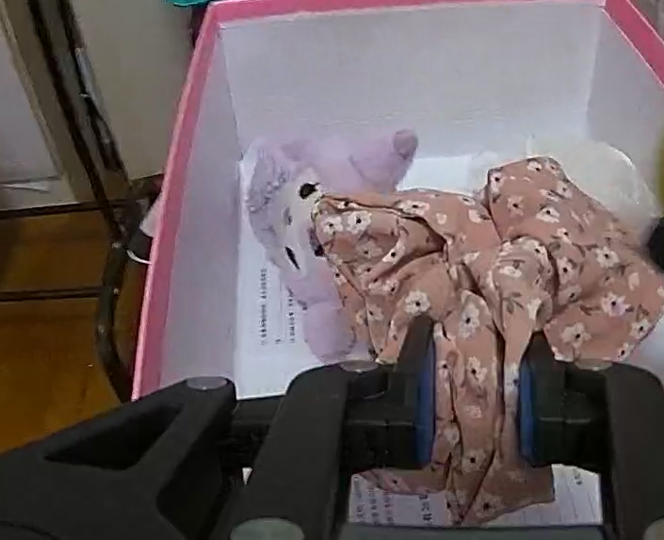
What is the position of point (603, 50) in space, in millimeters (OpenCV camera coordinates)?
(137, -111, 327)

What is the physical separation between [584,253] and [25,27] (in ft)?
4.055

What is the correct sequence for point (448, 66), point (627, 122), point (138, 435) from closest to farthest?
point (138, 435)
point (627, 122)
point (448, 66)

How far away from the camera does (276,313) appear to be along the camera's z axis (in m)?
0.328

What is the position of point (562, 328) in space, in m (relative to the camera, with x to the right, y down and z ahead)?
(0.052, 0.014, 0.153)

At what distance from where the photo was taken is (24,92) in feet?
3.955

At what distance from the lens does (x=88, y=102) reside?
1.218m

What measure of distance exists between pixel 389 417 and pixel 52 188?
4.631 feet

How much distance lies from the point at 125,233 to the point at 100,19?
34.1 cm

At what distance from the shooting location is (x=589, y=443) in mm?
98

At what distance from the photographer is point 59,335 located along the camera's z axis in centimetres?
120.5

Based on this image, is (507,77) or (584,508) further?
(507,77)

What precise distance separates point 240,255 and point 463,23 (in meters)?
0.161

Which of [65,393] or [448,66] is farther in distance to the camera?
[65,393]

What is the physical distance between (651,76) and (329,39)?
15.7cm

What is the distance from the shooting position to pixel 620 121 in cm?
32.3

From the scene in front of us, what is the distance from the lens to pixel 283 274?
1.077 ft

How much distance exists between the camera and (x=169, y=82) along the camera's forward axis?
3.690 ft

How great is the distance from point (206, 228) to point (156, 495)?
0.706 ft

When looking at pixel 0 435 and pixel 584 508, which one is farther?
pixel 0 435

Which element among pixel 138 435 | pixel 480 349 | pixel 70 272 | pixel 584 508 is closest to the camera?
pixel 138 435

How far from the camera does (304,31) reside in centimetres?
33.3

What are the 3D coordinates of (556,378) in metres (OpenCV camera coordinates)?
(0.036, 0.018, 0.110)
